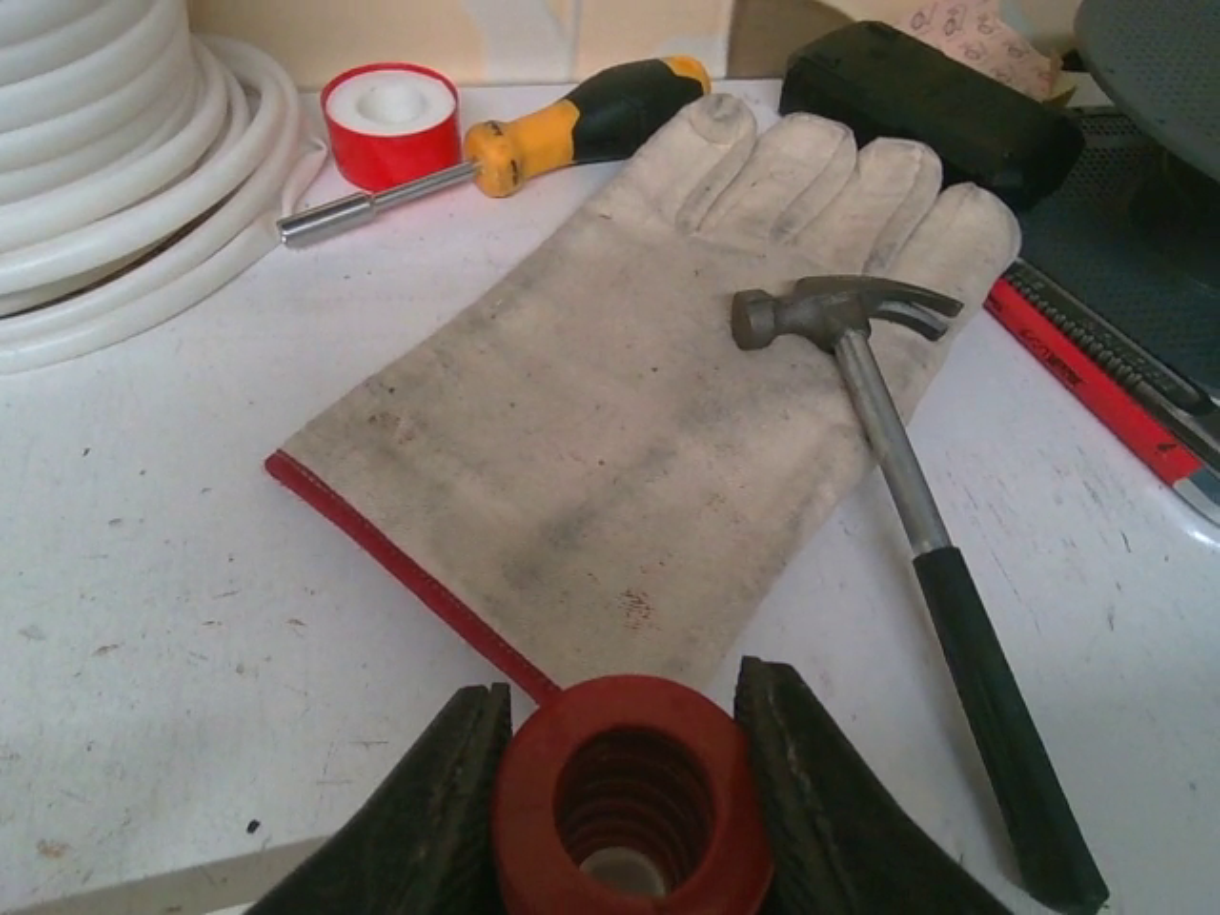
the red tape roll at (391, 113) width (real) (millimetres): 47
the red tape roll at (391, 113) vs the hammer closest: hammer
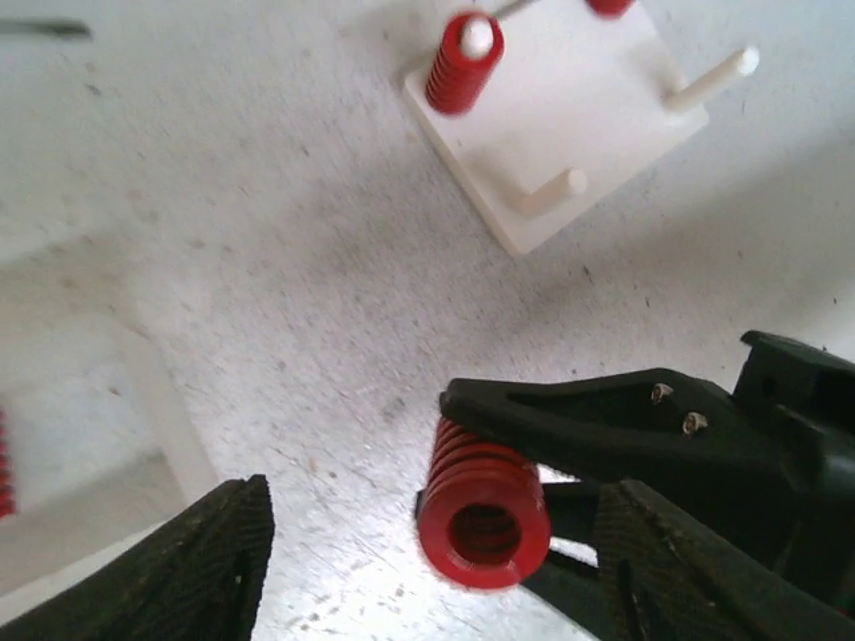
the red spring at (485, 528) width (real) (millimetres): 29
